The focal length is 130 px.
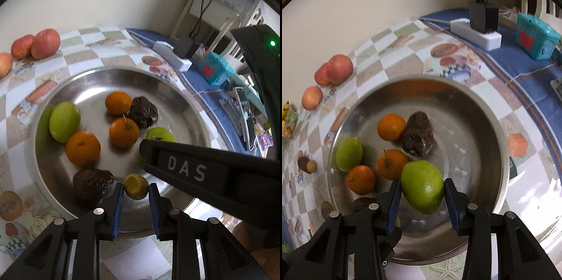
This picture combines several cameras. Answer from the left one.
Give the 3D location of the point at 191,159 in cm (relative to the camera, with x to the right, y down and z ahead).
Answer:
(1.9, 0.7, 4.6)

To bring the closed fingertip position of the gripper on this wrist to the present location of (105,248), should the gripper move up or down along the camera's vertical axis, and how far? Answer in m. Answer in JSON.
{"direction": "down", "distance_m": 0.076}

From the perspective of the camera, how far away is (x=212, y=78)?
0.313 m

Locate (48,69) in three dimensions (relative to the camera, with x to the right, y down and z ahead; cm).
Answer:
(-17.5, -14.3, 18.4)

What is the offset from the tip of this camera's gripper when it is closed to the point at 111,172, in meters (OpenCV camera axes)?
(-0.028, -0.008, 0.024)

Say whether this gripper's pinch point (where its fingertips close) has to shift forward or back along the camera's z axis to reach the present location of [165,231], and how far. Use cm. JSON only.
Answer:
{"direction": "back", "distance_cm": 6.8}

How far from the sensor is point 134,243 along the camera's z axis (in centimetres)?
12.0

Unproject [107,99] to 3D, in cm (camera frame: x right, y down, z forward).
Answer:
(-4.2, -5.4, 16.5)

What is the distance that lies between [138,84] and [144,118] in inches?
3.17

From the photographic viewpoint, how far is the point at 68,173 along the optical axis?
5.18 inches

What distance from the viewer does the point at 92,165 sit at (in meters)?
0.146

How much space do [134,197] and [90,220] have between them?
54 mm

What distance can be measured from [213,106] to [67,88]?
0.971 ft

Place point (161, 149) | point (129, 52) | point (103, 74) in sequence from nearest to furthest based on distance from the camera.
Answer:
point (161, 149), point (103, 74), point (129, 52)

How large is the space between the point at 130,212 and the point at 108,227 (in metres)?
0.080

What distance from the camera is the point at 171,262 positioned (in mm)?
115

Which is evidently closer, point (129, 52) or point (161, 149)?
point (161, 149)

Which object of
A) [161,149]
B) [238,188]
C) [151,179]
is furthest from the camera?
[151,179]

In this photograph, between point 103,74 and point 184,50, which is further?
point 184,50

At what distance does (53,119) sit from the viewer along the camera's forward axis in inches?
4.88

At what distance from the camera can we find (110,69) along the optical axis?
7.25 inches

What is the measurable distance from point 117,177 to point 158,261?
125 millimetres

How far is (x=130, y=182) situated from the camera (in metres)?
0.112

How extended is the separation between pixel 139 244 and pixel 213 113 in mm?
279

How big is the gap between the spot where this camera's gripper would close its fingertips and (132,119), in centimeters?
8.6

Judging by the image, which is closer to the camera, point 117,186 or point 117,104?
point 117,186

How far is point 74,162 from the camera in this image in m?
0.123
